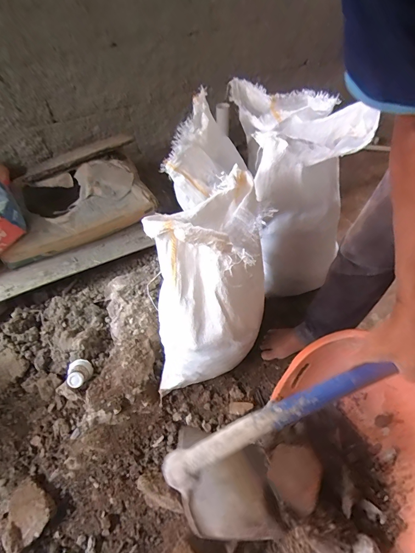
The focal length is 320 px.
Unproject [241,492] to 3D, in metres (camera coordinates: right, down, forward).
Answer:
(0.065, 0.412, 0.606)

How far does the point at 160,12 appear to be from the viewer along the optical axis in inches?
41.29

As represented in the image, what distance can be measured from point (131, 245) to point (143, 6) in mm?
765

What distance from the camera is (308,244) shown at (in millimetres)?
921

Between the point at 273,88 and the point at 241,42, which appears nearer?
the point at 241,42

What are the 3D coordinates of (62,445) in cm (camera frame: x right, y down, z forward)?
(-37.0, 43.3, 81.5)

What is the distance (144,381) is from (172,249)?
429 mm

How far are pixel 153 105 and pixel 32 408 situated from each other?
1.145m

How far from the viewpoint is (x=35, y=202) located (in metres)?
1.092

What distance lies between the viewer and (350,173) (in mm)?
1465

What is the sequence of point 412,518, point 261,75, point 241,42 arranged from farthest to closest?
point 261,75
point 241,42
point 412,518

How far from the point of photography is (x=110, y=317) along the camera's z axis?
3.332 feet

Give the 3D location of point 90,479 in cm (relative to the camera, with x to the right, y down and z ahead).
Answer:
(-28.4, 49.2, 77.3)

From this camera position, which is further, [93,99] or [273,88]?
[273,88]

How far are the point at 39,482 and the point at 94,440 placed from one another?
0.486ft

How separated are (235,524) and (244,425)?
21.3 centimetres

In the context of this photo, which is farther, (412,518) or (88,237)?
(88,237)

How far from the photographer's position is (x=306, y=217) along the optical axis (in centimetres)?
86.7

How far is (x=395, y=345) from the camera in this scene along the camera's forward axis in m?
0.412

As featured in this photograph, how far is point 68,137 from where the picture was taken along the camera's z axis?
119.5 cm

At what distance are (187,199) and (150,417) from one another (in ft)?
2.117

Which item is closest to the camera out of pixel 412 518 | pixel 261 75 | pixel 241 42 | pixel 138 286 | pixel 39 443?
pixel 412 518

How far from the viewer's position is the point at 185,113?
1.340 metres
